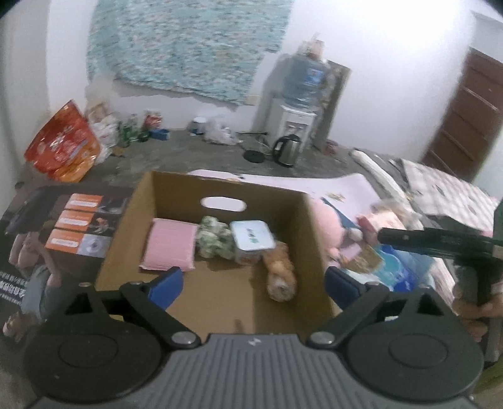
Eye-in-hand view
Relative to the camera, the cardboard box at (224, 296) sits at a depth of 0.36 m.
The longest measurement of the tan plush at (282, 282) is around 0.10 m.
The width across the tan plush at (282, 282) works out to 0.04 m.
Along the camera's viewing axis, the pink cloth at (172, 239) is 0.39 m out.
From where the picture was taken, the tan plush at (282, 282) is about 0.36 m away.
